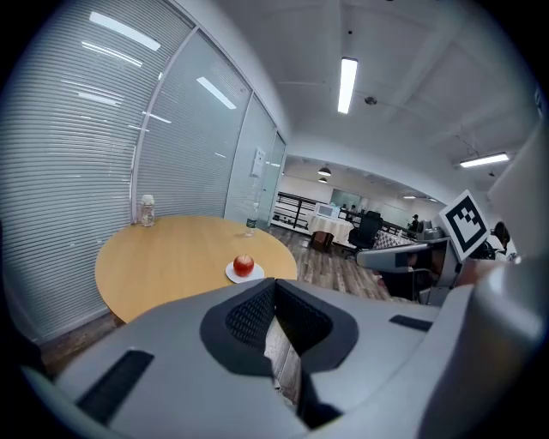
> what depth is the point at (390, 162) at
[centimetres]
262.9 cm.
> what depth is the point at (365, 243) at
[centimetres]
253.5 cm.
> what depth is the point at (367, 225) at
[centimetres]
264.7 cm.
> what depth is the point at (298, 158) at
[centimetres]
349.6 cm.
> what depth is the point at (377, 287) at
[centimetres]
166.6 cm.
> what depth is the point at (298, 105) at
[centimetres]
290.2 cm.
